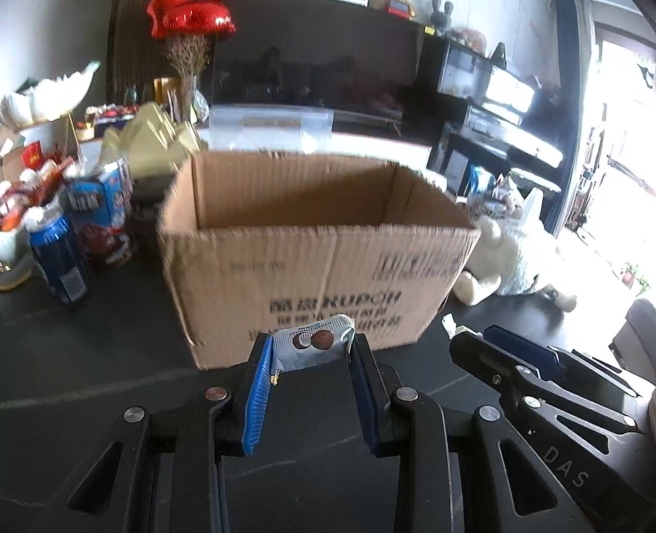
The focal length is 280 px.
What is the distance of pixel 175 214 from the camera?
172 millimetres

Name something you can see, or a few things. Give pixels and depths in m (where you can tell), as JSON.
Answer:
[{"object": "clear plastic tub", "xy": [268, 126]}, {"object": "open cardboard box", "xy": [314, 253], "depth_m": 0.165}, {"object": "grey snack packet", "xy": [314, 342], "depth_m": 0.115}]

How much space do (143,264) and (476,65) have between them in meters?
1.96

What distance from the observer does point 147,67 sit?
1.03 m

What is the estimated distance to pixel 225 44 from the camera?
3.454 feet

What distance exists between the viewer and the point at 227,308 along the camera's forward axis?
17.8 centimetres

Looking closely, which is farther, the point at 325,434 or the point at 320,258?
the point at 325,434

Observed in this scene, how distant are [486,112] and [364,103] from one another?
0.71 metres

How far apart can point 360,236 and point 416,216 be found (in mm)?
148

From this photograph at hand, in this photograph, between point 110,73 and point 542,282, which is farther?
point 110,73

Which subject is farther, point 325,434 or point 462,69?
point 462,69

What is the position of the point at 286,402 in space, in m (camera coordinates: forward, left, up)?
(0.219, 0.035, -0.118)

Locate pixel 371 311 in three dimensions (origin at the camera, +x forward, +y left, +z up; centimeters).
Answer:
(22.2, -3.5, -3.6)

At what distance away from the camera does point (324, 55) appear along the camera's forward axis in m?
1.22

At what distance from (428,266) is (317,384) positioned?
0.14 metres

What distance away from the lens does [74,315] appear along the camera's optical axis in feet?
0.73

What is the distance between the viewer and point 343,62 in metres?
1.26

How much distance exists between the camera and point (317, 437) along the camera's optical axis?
19.9 cm
